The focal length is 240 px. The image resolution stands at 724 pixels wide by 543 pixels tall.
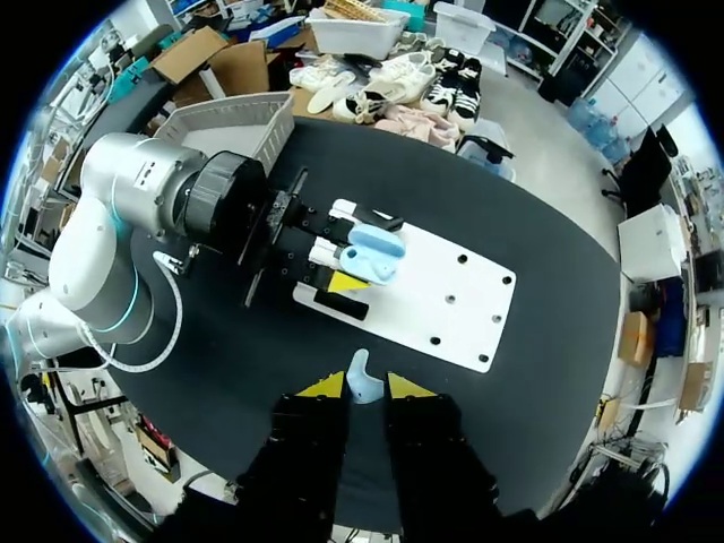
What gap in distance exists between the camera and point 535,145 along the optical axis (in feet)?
4.251

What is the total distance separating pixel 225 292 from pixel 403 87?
79.9 centimetres

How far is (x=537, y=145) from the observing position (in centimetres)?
129.8

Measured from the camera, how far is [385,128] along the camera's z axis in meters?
0.591

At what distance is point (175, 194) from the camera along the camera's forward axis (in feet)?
0.411

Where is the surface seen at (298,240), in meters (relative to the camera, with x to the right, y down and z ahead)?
(-0.100, -0.063, 0.332)

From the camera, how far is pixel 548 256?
336 millimetres

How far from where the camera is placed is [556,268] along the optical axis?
332 millimetres

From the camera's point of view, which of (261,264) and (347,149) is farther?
(347,149)

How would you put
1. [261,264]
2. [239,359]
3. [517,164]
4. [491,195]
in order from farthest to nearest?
1. [517,164]
2. [491,195]
3. [239,359]
4. [261,264]

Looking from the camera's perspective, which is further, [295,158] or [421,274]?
[295,158]

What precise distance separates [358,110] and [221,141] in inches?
17.11

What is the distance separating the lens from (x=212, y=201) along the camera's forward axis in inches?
4.51

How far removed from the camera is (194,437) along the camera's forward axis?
27.9 cm

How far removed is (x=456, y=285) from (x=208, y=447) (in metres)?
0.498

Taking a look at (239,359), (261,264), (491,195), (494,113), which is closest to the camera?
(261,264)

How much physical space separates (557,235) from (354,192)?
385mm

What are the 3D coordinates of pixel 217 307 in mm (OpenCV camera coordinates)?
(-230, 36, 315)

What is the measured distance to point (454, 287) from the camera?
31.6cm

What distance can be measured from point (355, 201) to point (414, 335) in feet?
0.690

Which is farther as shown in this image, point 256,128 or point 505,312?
point 256,128

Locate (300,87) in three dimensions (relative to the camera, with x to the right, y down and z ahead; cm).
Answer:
(-26.4, -77.7, 67.9)

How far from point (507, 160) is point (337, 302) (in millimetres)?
1413
